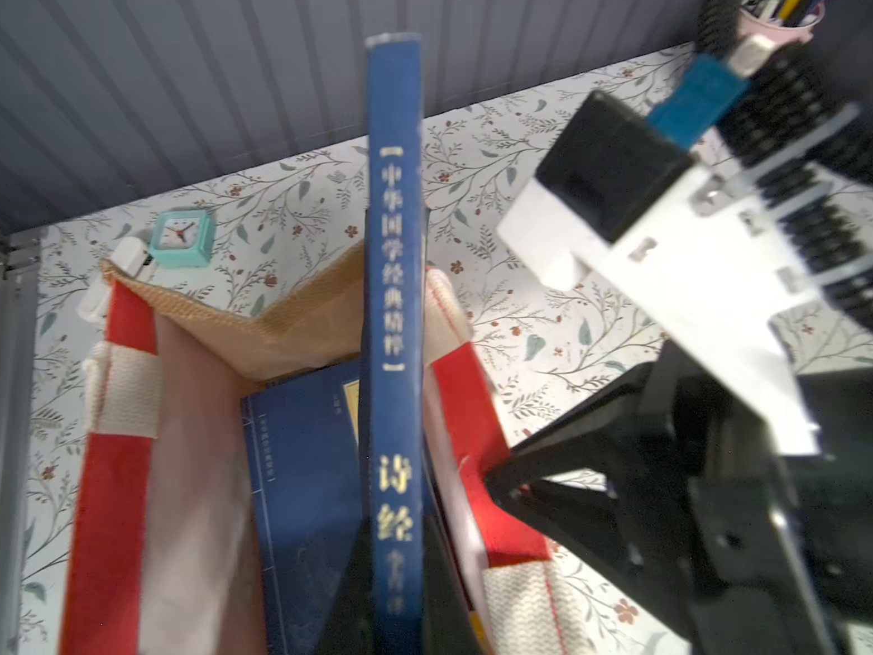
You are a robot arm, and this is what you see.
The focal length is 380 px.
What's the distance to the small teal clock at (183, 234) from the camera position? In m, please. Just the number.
0.457
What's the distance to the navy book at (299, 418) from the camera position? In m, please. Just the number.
0.285
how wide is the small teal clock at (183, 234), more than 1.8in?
yes
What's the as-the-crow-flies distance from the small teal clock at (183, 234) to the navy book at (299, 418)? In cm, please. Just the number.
30.2
